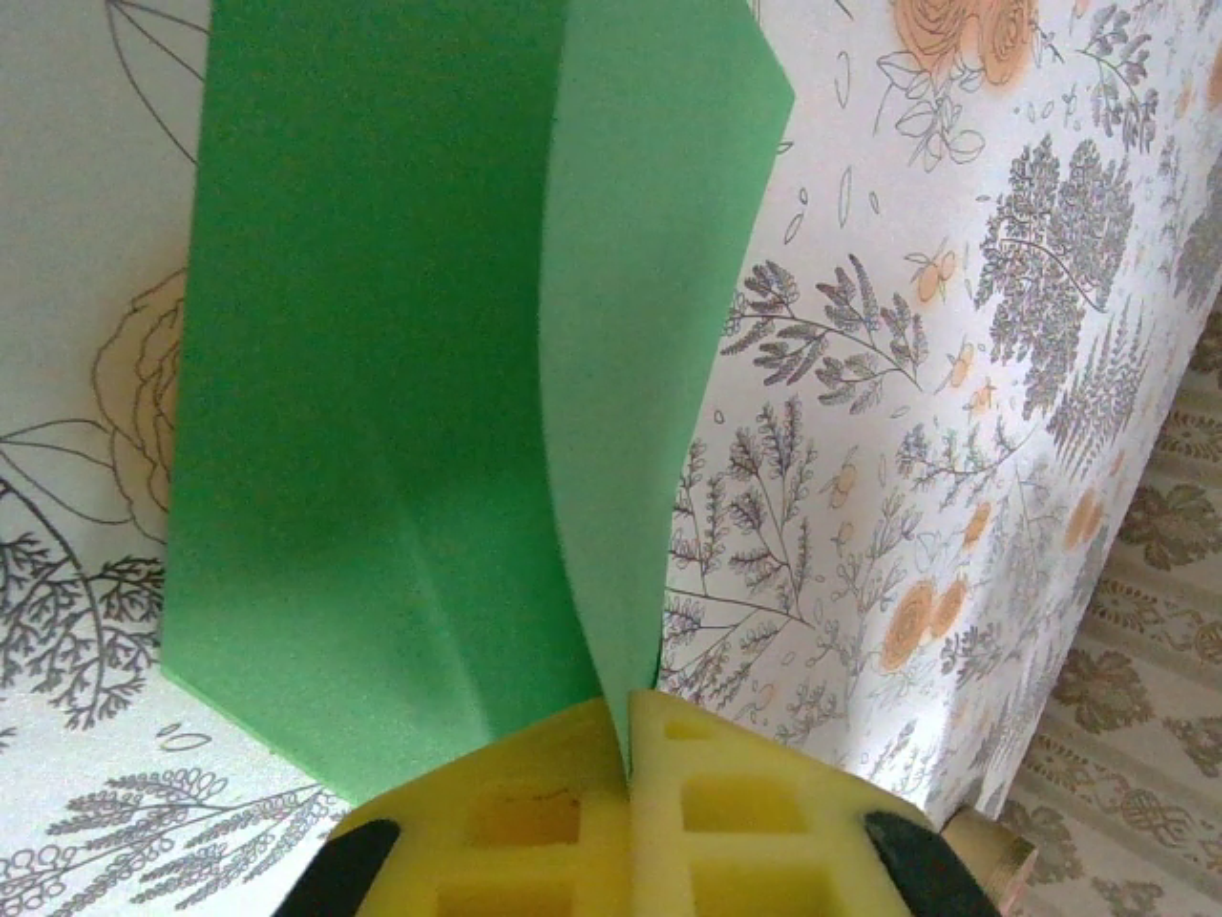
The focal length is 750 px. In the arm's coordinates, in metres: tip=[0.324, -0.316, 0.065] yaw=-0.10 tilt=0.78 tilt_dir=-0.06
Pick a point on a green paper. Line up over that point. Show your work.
Green paper: at (371, 606)
Going straight down, the gripper lands at: (448, 599)
Error right in the picture ≈ -0.012 m
Error up in the picture ≈ 0.004 m
Picture right, in the arm's axes = (cos(yaw), sin(yaw)) = (cos(-0.10), sin(-0.10)) = (0.995, -0.100)
Picture up, in the arm's axes = (-sin(yaw), cos(yaw)) = (0.100, 0.995)
Move = error right × picture right + error up × picture up = -0.012 × (0.995, -0.100) + 0.004 × (0.100, 0.995) = (-0.012, 0.005) m
New position = tip + move = (0.324, -0.316) + (-0.012, 0.005) = (0.312, -0.311) m
Length of the move = √((-0.012)² + 0.005²) = 0.013 m
Lined up to begin with (within 0.02 m)? 0.013 < 0.02, so yes
